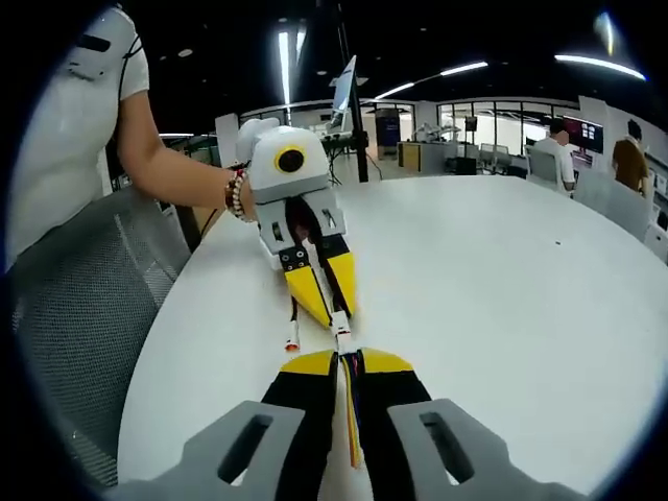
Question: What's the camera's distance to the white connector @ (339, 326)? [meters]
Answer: 0.152 m

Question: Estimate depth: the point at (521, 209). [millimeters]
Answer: 384 mm

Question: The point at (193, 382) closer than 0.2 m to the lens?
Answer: yes

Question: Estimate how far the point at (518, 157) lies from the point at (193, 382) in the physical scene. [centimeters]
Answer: 522.1 cm

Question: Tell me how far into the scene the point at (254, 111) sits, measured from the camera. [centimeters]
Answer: 519.6 cm

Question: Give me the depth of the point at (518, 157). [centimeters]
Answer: 311.2 cm

